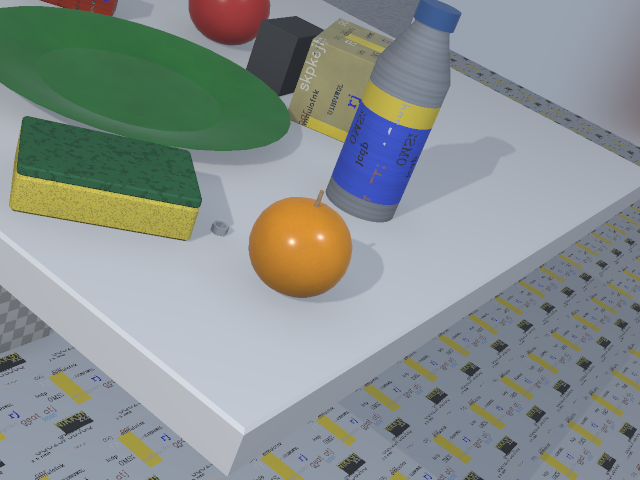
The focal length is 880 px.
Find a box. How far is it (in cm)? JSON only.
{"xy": [335, 78], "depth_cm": 74.0}
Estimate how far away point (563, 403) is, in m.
2.195
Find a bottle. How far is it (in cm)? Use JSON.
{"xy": [395, 116], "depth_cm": 60.1}
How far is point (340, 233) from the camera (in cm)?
48.9
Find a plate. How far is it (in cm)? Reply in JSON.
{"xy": [136, 80], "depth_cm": 71.0}
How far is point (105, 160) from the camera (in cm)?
51.1
